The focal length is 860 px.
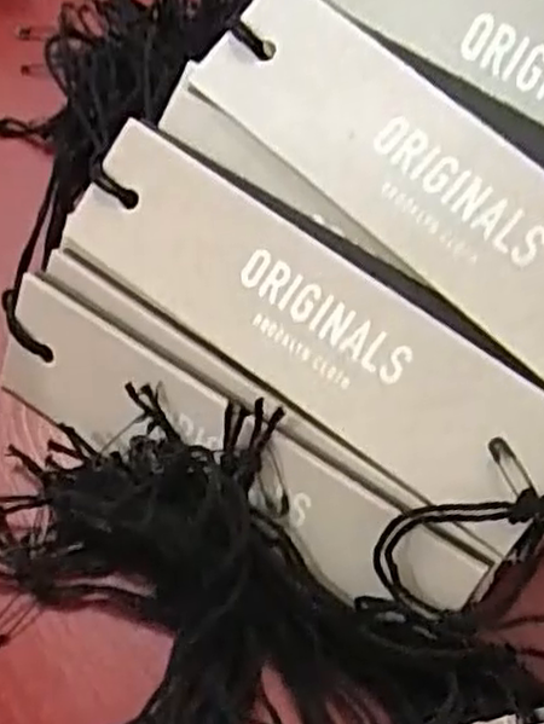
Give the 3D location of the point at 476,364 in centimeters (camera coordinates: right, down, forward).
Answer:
(4.2, 0.1, 17.7)

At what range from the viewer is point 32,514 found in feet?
0.66

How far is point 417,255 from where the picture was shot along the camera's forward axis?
0.602 feet

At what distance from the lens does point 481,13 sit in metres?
0.19

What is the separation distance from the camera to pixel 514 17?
0.19 meters

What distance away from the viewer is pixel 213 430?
19.4cm

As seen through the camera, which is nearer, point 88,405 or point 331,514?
point 331,514

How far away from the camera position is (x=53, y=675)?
0.18 meters

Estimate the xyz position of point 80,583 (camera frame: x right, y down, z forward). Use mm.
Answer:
(-44, 51, 194)

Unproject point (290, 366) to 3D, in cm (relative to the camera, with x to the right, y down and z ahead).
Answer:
(0.4, 0.1, 19.0)

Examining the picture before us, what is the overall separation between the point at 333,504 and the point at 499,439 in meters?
0.04

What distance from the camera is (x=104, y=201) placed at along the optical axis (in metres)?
0.21

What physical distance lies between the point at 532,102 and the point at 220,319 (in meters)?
0.08

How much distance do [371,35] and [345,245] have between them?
45 millimetres

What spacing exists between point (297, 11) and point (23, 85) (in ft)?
0.43

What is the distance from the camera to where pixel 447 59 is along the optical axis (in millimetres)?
192

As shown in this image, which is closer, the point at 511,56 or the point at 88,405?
the point at 511,56

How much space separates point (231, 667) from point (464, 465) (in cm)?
6.5

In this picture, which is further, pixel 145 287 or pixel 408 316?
pixel 145 287

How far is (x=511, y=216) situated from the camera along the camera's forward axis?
7.05 inches
